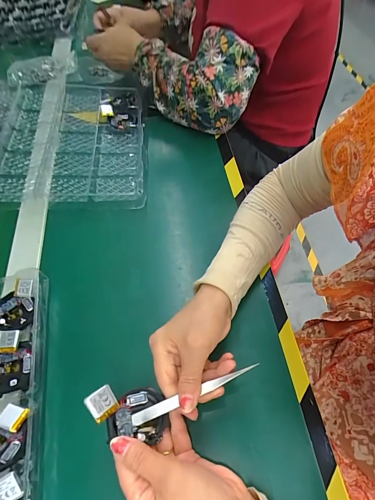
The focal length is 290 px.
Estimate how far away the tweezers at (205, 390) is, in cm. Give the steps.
Opposite edges: (132, 422), (258, 364)
True size across the line of sight ≈ 12.7 cm
Size in pixels = √((258 − 132)² + (422 − 364)²) = 139 px
Depth = focal length × true size ÷ size in pixels = 290 × 12.7 ÷ 139 = 26.5 cm
